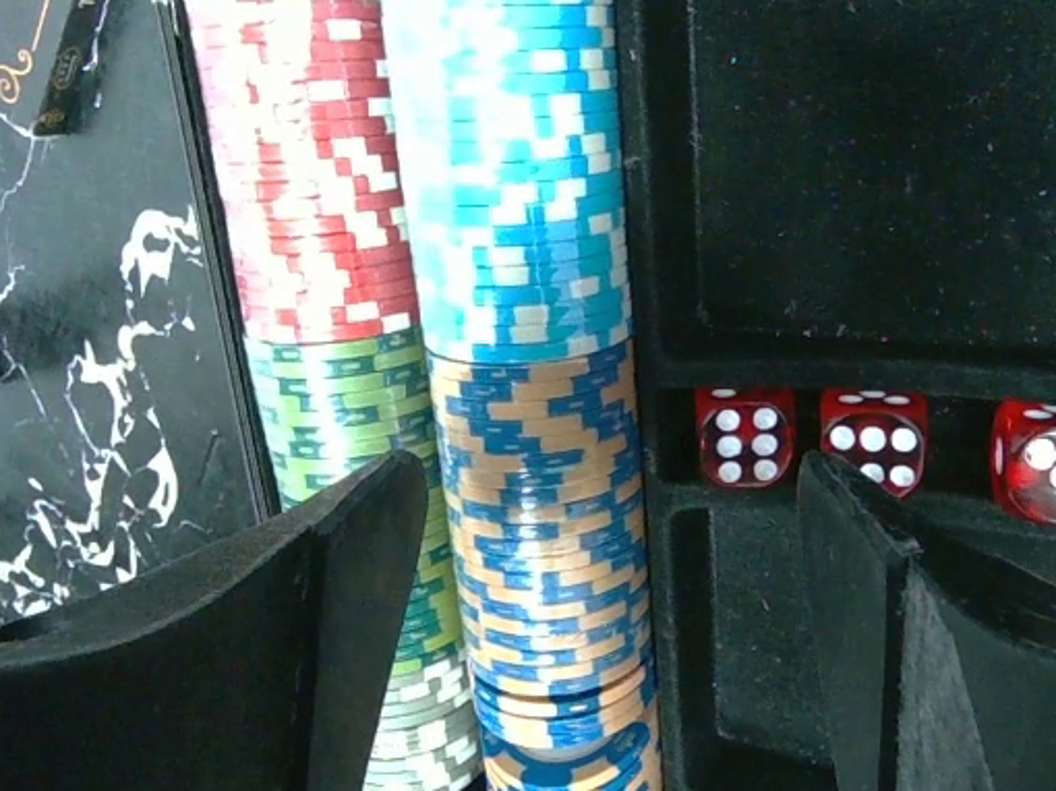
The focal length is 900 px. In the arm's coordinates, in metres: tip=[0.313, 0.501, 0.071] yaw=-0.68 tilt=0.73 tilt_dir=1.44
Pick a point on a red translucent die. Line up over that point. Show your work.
Red translucent die: pixel (1054, 444)
Where the gripper would land: (652, 435)
Offset right in the image ≈ 0.068 m
Offset up in the image ≈ 0.008 m
Image right, in the arm's axes = (cos(yaw), sin(yaw)) = (cos(-0.68), sin(-0.68)) = (0.778, -0.629)
Image up, in the arm's axes = (-sin(yaw), cos(yaw)) = (0.629, 0.778)
Move = offset right × image right + offset up × image up = 0.068 × (0.778, -0.629) + 0.008 × (0.629, 0.778) = (0.058, -0.037) m
New position = tip + move = (0.313, 0.501) + (0.058, -0.037) = (0.371, 0.464) m
Length of the move = √(0.058² + (-0.037)²) = 0.069 m
Lined up already (within 0.02 m)? 0.069 ≥ 0.02, so no
